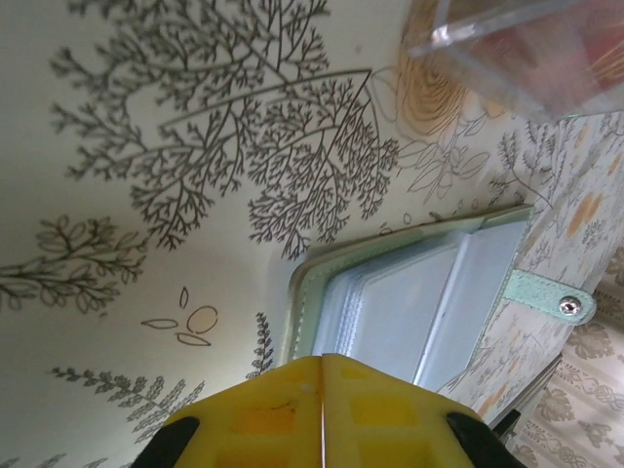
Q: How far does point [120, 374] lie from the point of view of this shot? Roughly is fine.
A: 8 cm
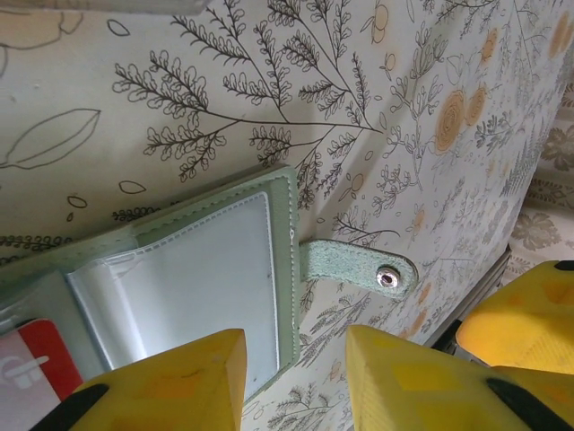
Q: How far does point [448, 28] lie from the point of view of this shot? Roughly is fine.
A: 18 cm
